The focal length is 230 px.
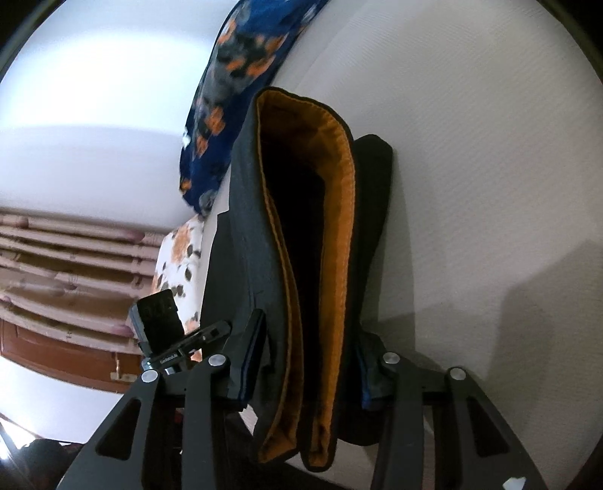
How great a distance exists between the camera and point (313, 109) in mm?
99

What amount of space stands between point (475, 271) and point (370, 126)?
0.112 metres

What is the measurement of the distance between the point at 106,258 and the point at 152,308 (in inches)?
41.84

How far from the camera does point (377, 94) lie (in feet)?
0.413

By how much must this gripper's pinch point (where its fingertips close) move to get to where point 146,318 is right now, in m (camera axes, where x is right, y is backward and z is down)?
(-0.228, -0.150, 0.054)

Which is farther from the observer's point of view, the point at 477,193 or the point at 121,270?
the point at 121,270

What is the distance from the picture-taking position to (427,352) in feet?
0.280

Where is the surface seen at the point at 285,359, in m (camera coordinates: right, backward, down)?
(-0.006, -0.084, 0.039)

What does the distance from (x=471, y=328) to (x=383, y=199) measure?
7.8 cm

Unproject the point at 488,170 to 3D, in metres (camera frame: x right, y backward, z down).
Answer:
(0.077, -0.068, -0.036)

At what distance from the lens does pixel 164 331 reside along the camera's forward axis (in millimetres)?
306

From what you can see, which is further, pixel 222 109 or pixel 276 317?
pixel 222 109

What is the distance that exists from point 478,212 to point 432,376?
0.216 ft

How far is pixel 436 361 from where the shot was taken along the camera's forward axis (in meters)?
0.081

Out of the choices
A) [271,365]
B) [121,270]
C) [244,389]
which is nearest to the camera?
[244,389]

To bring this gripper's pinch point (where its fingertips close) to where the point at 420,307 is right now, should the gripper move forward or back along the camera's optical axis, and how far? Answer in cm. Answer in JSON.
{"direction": "back", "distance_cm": 3.6}

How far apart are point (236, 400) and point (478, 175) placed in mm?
124

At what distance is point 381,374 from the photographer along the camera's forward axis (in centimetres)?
7.3

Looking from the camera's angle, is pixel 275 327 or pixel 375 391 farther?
pixel 275 327

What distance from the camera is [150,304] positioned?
30.2cm

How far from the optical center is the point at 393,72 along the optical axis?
4.43 inches

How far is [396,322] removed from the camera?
10.3 cm

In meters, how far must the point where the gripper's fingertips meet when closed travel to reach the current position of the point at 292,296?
0.042

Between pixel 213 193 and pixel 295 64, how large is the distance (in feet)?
1.648

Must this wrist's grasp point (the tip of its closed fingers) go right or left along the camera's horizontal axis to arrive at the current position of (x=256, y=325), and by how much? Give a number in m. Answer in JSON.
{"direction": "left", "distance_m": 0.020}

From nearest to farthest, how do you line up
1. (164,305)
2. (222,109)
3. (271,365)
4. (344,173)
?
(271,365), (344,173), (164,305), (222,109)

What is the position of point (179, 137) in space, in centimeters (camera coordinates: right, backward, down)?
(-41.3, -64.1, -40.9)
